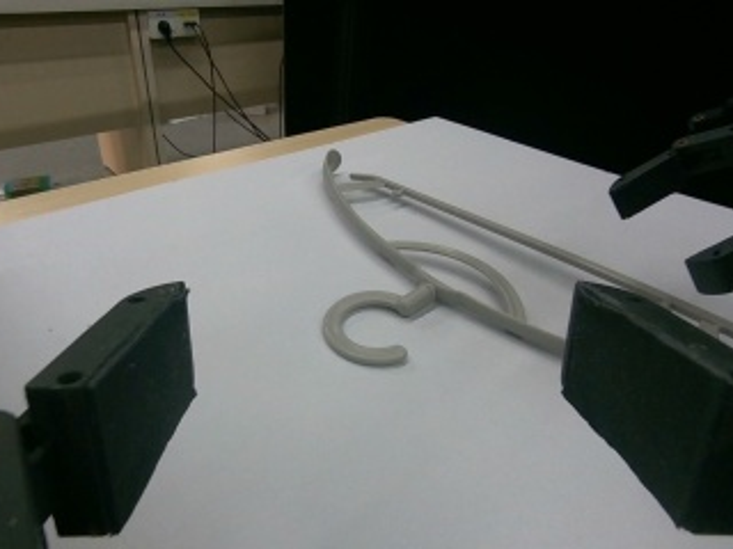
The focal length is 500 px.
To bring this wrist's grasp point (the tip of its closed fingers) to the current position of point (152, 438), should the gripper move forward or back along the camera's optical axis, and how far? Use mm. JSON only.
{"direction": "back", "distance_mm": 35}

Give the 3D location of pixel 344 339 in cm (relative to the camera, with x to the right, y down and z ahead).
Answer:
(-1.3, 3.9, 29.8)

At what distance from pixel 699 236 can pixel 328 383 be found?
37.6 cm

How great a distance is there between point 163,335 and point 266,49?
1.900m

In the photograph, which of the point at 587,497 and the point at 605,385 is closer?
the point at 605,385

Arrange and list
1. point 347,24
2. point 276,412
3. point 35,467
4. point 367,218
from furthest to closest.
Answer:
point 347,24, point 367,218, point 276,412, point 35,467

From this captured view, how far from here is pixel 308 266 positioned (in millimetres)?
367

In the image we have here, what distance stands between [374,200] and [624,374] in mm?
395

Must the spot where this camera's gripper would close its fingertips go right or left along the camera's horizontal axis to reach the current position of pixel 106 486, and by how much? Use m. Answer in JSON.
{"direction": "left", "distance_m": 0.039}

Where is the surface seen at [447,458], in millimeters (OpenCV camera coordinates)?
(38, 87, 238)

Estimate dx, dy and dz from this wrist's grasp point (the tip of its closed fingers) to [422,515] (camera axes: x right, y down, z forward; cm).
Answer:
(2.1, 9.5, 9.8)

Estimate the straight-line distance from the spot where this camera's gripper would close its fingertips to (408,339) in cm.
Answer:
19.8

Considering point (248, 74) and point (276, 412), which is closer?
point (276, 412)

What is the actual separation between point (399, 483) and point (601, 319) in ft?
0.527

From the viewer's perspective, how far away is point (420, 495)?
220 mm

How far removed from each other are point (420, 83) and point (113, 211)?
1065 mm

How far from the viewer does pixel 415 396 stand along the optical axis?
26.9 cm

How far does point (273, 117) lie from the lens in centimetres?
191.2

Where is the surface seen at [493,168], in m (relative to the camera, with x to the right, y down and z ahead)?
(0.141, -0.119, 0.563)

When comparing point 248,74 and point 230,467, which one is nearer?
point 230,467

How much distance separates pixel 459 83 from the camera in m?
1.225

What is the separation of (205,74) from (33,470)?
5.962 ft

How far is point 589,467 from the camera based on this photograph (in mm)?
241

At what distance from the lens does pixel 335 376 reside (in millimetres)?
276

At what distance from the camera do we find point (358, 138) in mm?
617

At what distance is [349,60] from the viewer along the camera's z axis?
143.6 centimetres

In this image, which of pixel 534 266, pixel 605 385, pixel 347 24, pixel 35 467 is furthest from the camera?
pixel 347 24
